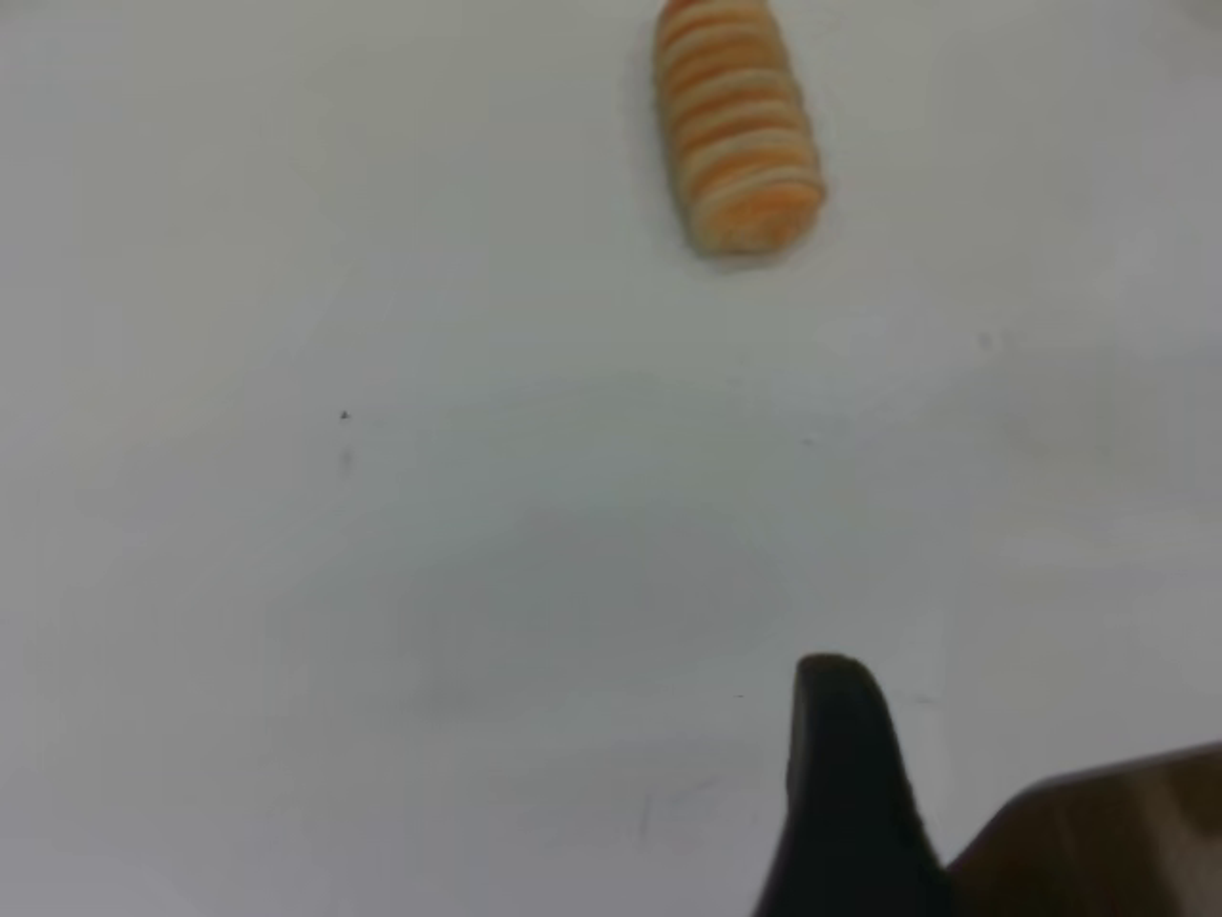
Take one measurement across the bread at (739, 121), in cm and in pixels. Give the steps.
Actual span ≈ 6.2 cm
Endpoints: (664, 138), (800, 108)
Span in pixels = √((800 - 664)² + (138 - 108)²) = 139 px
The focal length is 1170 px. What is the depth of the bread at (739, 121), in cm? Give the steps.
Distance from the camera = focal length · actual span / span in pixels = 1170 · 6.2 / 139 = 52.2 cm
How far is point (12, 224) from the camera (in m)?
0.546
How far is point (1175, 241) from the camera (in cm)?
51.8
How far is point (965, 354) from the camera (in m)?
0.496
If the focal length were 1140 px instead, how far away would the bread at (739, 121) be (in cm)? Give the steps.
Distance from the camera = focal length · actual span / span in pixels = 1140 · 6.2 / 139 = 50.8 cm
